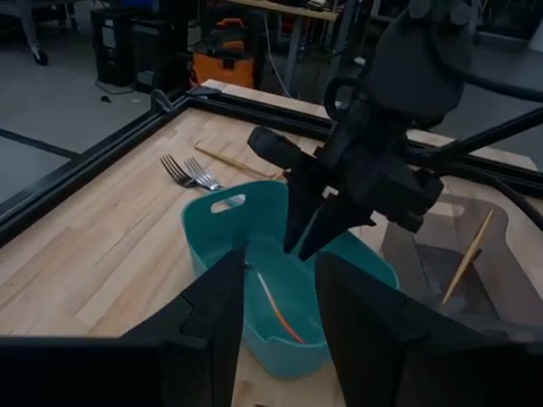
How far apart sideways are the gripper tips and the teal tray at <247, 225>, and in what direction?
Left by 16 millimeters.
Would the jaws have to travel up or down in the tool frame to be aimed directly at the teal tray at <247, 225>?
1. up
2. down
2. down
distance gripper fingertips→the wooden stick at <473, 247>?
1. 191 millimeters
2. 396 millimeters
2. 396 millimeters
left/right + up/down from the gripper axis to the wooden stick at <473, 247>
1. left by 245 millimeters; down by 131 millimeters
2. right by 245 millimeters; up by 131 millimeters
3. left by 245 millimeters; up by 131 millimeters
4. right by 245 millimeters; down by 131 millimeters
4. right by 245 millimeters; down by 131 millimeters
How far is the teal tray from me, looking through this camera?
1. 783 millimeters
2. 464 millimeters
2. 464 millimeters
